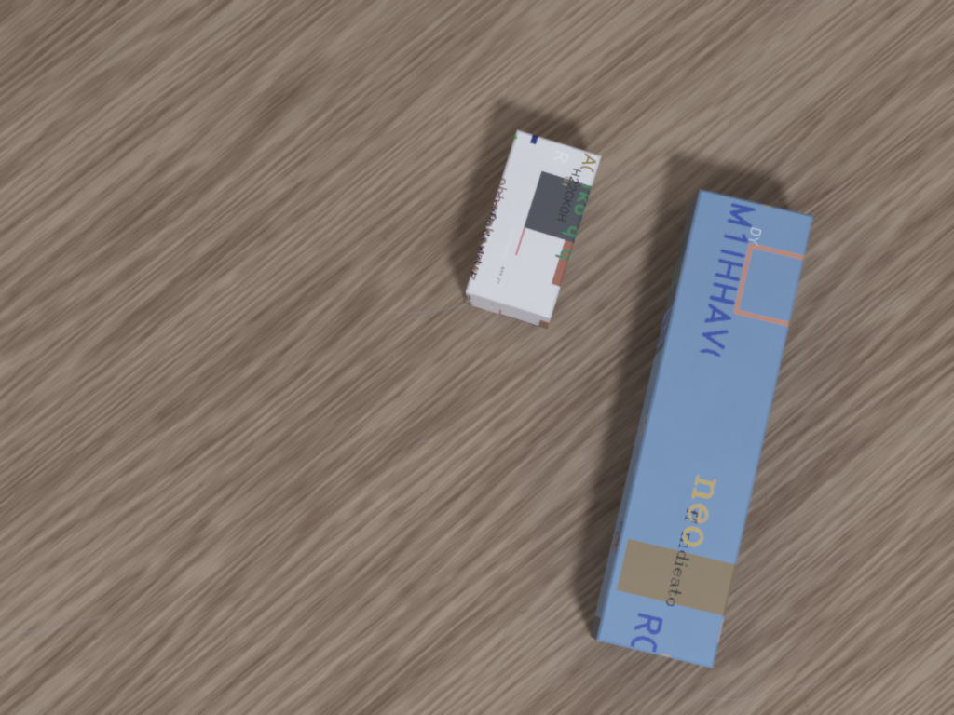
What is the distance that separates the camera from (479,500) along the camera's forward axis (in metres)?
0.723

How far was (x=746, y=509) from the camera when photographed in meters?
0.685

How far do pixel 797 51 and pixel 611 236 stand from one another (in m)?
0.107

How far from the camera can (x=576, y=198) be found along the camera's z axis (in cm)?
70.2

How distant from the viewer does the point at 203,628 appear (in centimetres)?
71.8

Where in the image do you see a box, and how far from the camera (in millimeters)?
(701, 428), 688 millimeters

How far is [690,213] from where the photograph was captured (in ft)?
2.349

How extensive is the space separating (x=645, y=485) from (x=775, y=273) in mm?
94

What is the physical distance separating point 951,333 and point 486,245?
19.0 centimetres

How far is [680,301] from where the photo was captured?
69.3 centimetres

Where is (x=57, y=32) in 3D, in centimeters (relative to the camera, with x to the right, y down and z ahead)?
(-16.9, -13.1, 74.4)

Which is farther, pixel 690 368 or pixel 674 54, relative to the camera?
pixel 674 54

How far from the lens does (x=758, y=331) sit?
0.692 m

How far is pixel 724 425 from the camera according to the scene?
0.688 metres

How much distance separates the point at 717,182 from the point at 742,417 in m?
0.105

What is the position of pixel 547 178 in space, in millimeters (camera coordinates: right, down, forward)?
(27, -68, 703)
